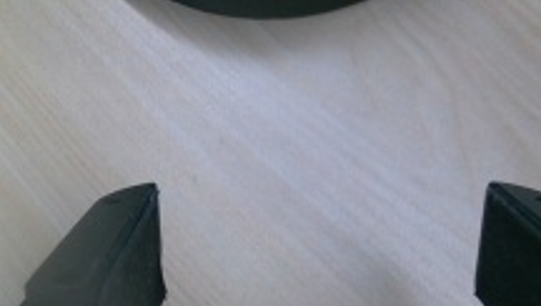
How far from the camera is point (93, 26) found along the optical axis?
7.18 inches

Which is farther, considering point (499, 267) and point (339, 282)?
point (339, 282)

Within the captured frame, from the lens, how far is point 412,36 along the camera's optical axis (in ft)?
0.568

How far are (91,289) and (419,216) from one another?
0.109m

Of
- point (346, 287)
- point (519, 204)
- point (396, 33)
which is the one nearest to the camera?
point (519, 204)

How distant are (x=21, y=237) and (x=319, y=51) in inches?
4.24

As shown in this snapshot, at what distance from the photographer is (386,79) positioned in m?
0.169

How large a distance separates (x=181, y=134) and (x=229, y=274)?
4.6 centimetres

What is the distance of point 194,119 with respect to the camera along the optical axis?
17.0 cm

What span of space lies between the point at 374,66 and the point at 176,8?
0.067 metres

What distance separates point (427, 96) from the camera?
16.7 cm

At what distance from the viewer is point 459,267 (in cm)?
15.1

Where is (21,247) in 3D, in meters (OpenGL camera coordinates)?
(-0.075, -0.028, -0.162)

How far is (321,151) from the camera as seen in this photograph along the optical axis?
164 millimetres

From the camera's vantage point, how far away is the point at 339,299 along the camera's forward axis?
15.1 cm

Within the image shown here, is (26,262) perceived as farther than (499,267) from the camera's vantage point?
Yes

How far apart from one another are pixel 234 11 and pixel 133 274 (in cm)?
11.1

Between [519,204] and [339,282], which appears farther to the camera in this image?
[339,282]

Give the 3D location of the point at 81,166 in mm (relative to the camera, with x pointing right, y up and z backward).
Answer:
(-58, -4, -168)

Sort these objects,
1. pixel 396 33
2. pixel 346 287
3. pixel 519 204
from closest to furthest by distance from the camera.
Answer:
1. pixel 519 204
2. pixel 346 287
3. pixel 396 33

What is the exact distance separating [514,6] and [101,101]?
0.134 metres

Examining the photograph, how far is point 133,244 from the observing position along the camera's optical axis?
85mm

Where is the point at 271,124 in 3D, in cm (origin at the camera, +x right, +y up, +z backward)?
(0.0, 0.9, -16.8)
